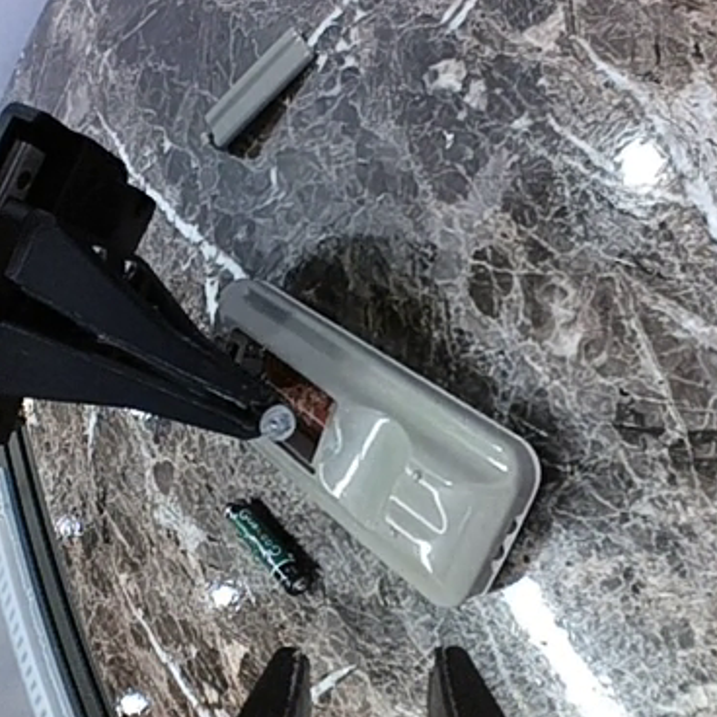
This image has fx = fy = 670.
* **jaw tips to the battery seen at (273, 544) forward along the tool axis:** 10.4 centimeters
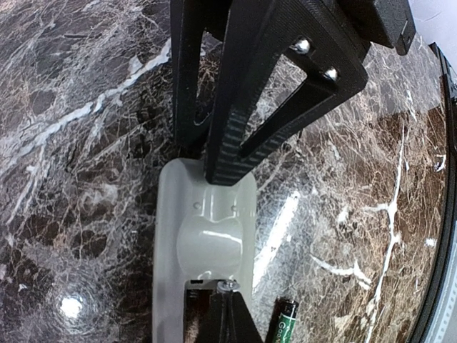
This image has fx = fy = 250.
* **jaw tips to the battery seen at (288, 306) forward along the tool axis:** 1.9 centimeters
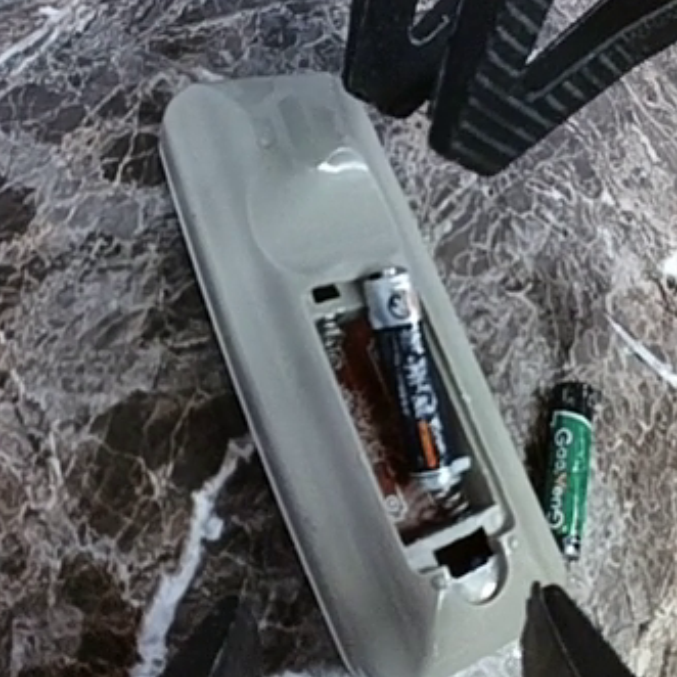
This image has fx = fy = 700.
* **jaw tips to the battery seen at (410, 371) forward along the tool axis:** 4.6 centimeters
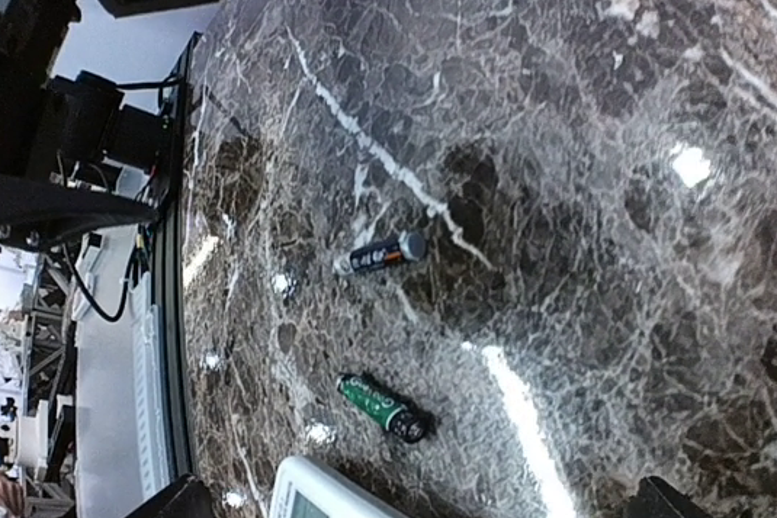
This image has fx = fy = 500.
* **jaw tips to the green-labelled battery seen at (397, 417) forward along the tool axis:** 5.8 centimeters
